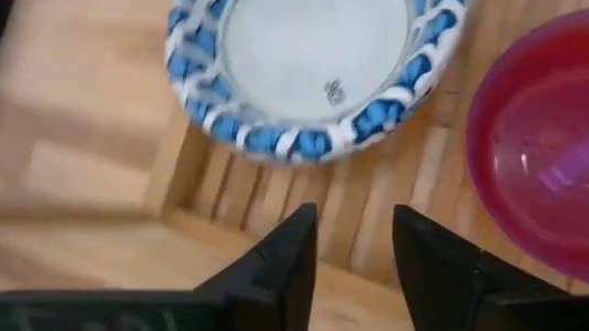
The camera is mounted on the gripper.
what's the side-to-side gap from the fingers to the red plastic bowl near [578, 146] It's 12.4cm to the right.
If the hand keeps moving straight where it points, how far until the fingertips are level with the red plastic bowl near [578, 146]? About 8.2cm.
